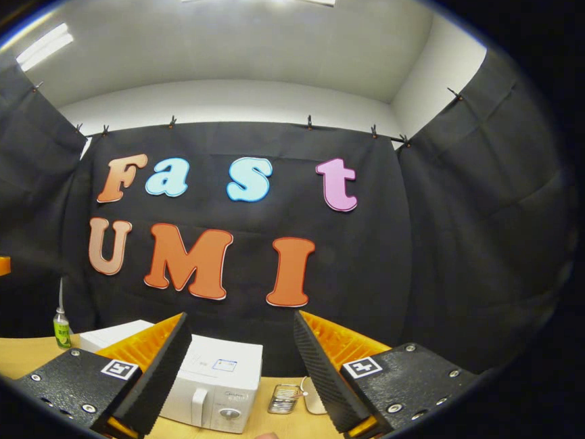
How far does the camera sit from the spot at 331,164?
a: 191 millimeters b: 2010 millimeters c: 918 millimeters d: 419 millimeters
c
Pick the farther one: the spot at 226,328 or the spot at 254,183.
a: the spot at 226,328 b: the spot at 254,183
b
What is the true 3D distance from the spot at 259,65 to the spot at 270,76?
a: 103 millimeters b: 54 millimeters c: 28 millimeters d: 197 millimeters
d
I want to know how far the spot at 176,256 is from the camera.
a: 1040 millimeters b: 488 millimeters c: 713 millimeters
c
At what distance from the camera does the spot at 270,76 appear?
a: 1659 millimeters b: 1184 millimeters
a
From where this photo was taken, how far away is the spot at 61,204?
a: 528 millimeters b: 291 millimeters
a
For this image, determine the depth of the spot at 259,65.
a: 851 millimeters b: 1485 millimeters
b
